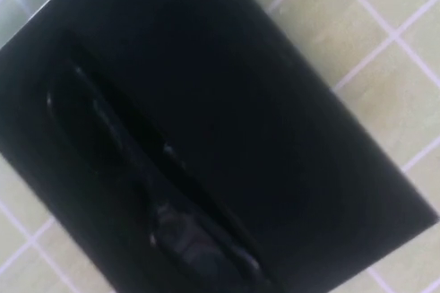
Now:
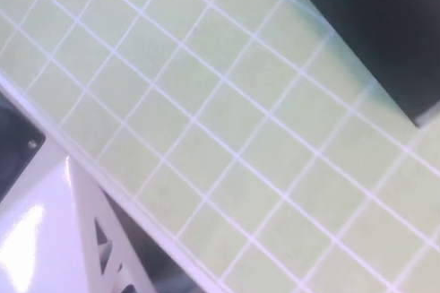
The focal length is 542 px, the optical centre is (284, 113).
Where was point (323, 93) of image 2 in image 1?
[54, 274]
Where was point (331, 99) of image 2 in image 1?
[63, 284]
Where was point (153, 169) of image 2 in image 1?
out of view
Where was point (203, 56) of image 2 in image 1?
out of view
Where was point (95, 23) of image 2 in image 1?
out of view
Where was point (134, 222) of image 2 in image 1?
out of view
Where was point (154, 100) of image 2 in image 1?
out of view
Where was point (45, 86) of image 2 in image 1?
out of view
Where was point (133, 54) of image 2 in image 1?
out of view
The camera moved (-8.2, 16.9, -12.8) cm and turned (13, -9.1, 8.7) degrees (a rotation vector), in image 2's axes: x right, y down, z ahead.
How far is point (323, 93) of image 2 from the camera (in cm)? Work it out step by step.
In image 1: (54, 274)
Lens distortion: small
With the camera's turn undone = (54, 274) rotated by (-13, 9.1, -8.7) degrees = (169, 437)
Parallax in y = 437 - 93 = 344 px
Pixels from centre = 437 - 113 = 324 px
Depth = (focal length * move down - pixels from centre * move ahead) / parallax = (542 * 16.9 - 324 * (-12.8)) / 344 = (9159.8 - (-4147.2)) / 344 = 13307 / 344 = 38.7 cm
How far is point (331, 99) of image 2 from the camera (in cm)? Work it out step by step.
In image 1: (63, 284)
Lens distortion: small
With the camera's turn undone = (63, 284) rotated by (-13, 9.1, -8.7) degrees = (179, 448)
Parallax in y = 448 - 99 = 349 px
Pixels from centre = 448 - 113 = 335 px
Depth = (focal length * move down - pixels from centre * move ahead) / parallax = (542 * 16.9 - 335 * (-12.8)) / 349 = (9159.8 - (-4288)) / 349 = 13447.8 / 349 = 38.5 cm
